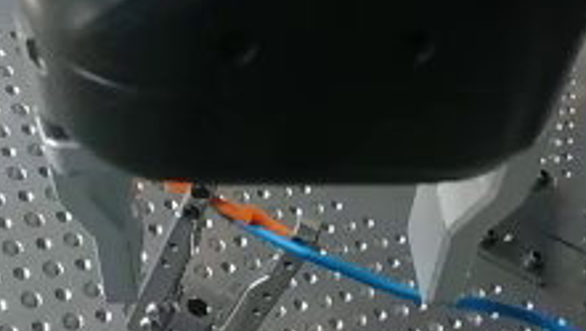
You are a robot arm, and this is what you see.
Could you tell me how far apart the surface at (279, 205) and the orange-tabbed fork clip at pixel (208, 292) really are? approx. 8.5 inches
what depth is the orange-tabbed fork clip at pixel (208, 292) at approx. 8.5 inches
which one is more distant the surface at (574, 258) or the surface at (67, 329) the surface at (574, 258)
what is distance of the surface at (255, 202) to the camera approx. 16.8 inches
